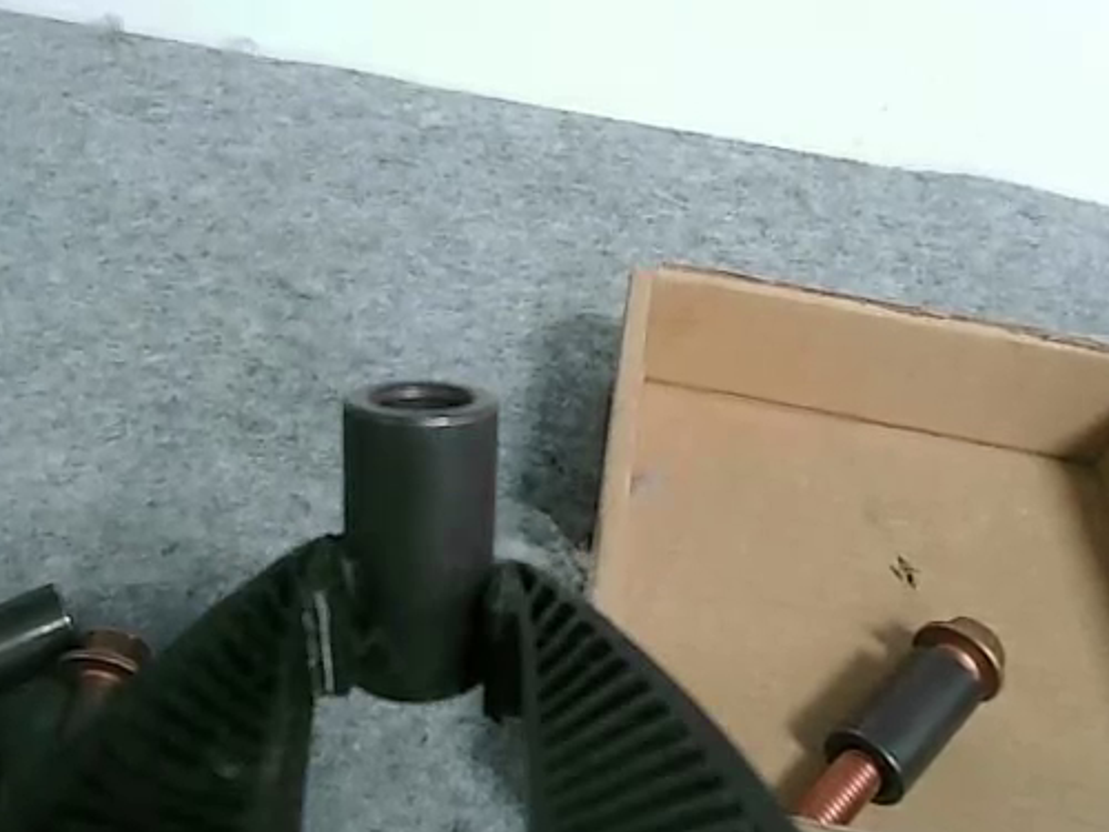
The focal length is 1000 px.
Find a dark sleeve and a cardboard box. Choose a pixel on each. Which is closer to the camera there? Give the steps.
Dark sleeve: pixel (418, 515), depth ~ 11.9 cm
Cardboard box: pixel (777, 522), depth ~ 27.3 cm
Compare the depths: 11.9 < 27.3
Closer to the camera: dark sleeve
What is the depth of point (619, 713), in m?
0.095
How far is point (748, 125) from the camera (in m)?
0.440
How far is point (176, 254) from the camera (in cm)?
34.0
